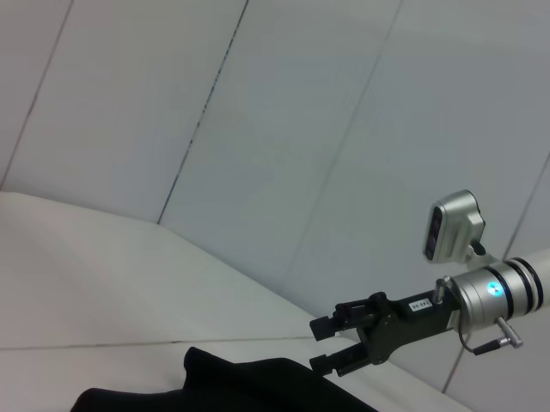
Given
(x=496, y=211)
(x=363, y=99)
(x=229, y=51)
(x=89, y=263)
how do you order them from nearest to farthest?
(x=89, y=263) → (x=496, y=211) → (x=363, y=99) → (x=229, y=51)

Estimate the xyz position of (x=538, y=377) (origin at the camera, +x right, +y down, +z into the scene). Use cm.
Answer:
(43.5, 27.2, 85.2)

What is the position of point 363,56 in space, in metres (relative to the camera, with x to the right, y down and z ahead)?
(0.203, -0.328, 1.125)

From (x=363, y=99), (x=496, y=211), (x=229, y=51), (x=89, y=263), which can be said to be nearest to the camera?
(x=89, y=263)

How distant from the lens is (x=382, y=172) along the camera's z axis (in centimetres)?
105.6

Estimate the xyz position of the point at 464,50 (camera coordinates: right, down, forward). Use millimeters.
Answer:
(376, -306, 1017)

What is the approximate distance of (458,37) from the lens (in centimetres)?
102.7

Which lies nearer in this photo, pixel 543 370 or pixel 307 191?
pixel 543 370

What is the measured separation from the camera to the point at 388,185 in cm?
104.5

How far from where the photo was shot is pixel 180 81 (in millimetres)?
1244

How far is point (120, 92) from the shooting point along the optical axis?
45.02 inches

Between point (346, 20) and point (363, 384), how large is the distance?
2.556 ft

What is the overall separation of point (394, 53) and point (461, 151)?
25.9cm

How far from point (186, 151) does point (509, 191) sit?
2.443 ft

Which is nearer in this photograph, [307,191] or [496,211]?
[496,211]

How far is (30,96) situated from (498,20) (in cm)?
89.9

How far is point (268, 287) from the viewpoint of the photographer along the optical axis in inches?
44.85

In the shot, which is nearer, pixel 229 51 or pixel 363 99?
pixel 363 99

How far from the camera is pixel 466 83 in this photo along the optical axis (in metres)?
1.003

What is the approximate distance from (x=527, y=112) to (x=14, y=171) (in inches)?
37.83

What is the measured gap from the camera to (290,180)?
3.809 feet

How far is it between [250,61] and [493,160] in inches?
24.33

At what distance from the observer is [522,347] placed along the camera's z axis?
2.864 feet
